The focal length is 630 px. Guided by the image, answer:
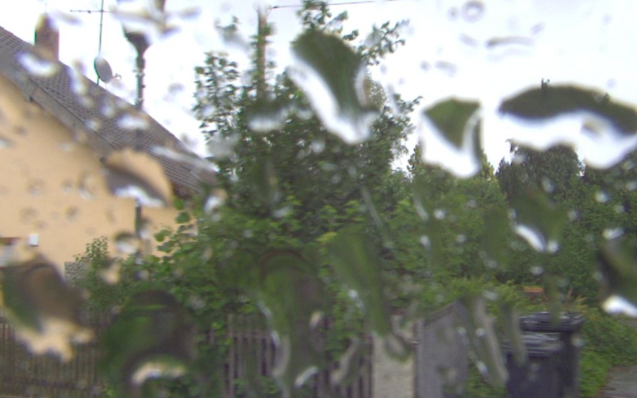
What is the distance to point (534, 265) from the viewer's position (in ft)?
59.1

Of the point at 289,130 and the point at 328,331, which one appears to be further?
the point at 289,130

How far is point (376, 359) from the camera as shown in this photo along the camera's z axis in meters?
4.80

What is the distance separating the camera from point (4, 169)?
602 inches

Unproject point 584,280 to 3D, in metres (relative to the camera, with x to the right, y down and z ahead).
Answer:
(7.21, 2.09, 16.40)

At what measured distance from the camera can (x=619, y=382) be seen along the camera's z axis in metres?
7.37

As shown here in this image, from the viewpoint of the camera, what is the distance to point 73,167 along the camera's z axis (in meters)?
14.9

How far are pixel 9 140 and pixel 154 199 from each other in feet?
11.0

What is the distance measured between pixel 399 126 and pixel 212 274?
89.8 inches

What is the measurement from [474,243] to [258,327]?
964 centimetres

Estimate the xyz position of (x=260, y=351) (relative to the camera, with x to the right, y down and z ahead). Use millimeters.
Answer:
(-500, 1274, 5415)

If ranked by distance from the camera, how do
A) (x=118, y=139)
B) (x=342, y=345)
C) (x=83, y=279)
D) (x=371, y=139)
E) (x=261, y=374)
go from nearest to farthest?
1. (x=342, y=345)
2. (x=261, y=374)
3. (x=371, y=139)
4. (x=83, y=279)
5. (x=118, y=139)

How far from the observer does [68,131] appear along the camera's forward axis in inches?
594

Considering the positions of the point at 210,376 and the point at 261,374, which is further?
the point at 261,374

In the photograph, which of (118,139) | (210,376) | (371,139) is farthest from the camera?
(118,139)

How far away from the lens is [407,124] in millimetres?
6180

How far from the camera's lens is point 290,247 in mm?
6069

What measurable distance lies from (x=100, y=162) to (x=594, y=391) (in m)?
11.7

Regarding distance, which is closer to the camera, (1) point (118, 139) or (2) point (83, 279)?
(2) point (83, 279)

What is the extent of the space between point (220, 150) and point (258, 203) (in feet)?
2.34

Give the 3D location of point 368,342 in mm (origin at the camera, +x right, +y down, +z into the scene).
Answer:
(397, 1083, 4863)

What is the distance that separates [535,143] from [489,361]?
35.2 metres

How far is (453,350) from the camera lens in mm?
5677
